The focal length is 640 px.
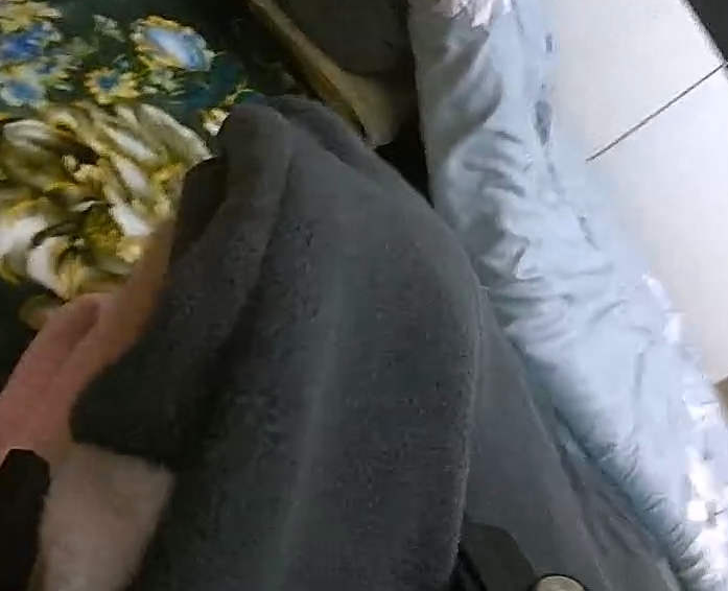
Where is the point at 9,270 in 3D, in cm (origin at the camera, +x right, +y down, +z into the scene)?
(-16.6, -1.2, 26.9)

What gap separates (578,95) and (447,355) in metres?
1.881

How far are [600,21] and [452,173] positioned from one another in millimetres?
1360

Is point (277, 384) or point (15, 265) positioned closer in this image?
point (277, 384)

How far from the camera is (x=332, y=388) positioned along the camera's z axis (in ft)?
0.318

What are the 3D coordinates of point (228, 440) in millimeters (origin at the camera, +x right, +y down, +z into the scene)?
(-18, 20, 85)

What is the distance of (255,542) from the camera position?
0.268ft

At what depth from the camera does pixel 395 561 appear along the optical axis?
91mm

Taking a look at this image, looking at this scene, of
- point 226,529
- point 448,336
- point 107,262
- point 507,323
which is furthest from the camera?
point 507,323

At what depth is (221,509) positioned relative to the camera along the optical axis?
81 mm

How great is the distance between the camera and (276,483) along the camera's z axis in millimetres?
85

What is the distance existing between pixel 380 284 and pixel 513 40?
54.2cm

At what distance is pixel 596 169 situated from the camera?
74.31 inches

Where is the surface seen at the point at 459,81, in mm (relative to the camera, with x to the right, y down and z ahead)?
(93, -192, 561)

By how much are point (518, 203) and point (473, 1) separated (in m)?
0.213

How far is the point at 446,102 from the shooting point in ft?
1.895

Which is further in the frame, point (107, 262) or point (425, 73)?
point (425, 73)

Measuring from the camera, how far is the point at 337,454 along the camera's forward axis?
9.5cm

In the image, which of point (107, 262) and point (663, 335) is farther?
point (663, 335)

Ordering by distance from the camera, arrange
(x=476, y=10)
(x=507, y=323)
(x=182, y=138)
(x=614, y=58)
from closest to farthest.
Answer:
1. (x=182, y=138)
2. (x=476, y=10)
3. (x=507, y=323)
4. (x=614, y=58)

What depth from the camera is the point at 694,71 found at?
1655mm

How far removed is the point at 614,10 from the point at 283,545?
190.6 centimetres

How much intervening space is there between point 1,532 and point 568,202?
958mm
